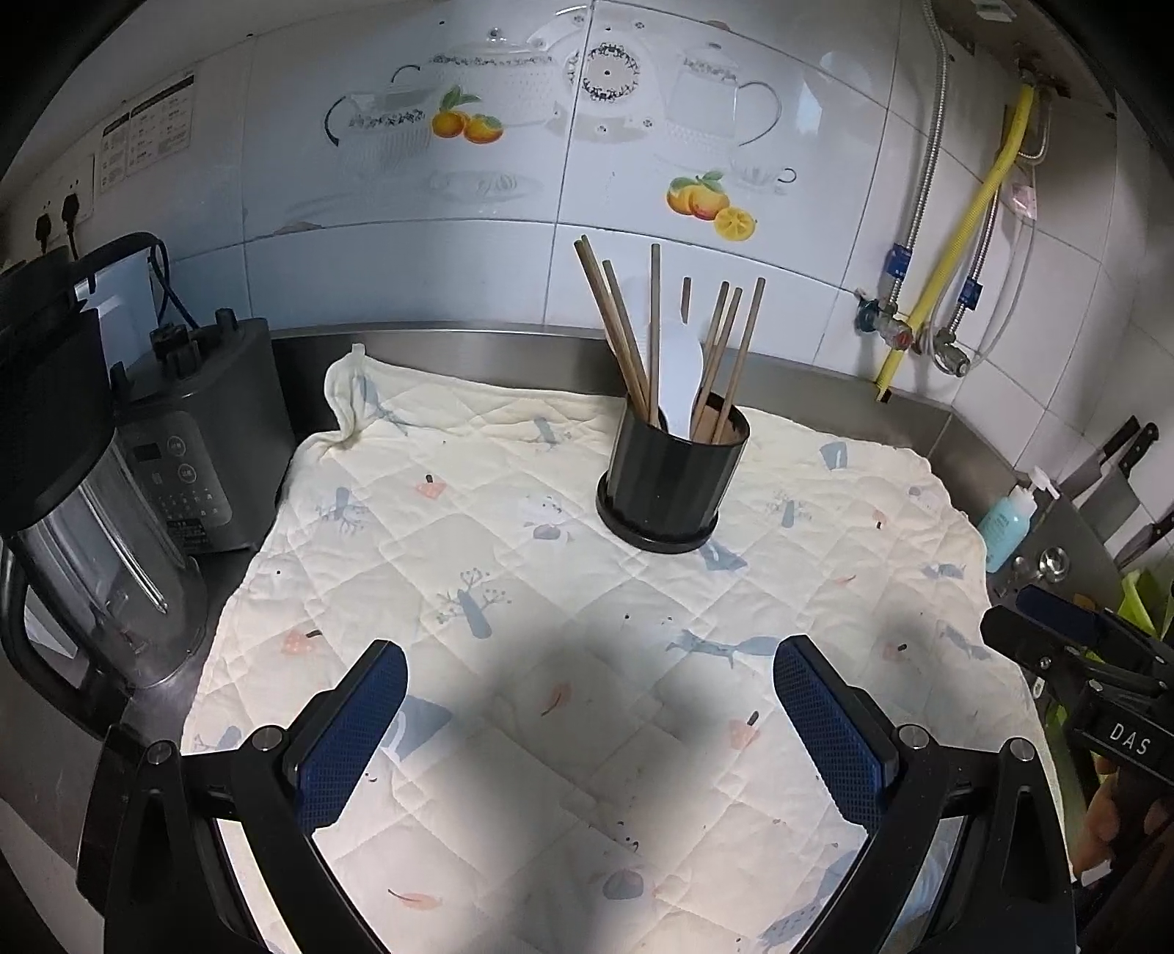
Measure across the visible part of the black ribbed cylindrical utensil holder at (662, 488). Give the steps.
Physical span ≈ 9.6 cm
Edge pixels: (612, 451), (725, 491)
Span in the image = √((725 − 612)² + (491 − 451)²) = 120 px
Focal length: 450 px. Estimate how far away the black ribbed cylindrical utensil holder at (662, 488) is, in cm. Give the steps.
Depth = focal length × physical span / span in the image = 450 × 9.6 / 120 = 36.0 cm
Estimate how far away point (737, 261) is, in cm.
40.0
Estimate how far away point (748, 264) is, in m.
0.403
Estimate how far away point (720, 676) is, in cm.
29.5
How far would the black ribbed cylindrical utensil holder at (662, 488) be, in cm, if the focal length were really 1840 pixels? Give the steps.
Depth = focal length × physical span / span in the image = 1840 × 9.6 / 120 = 147.2 cm
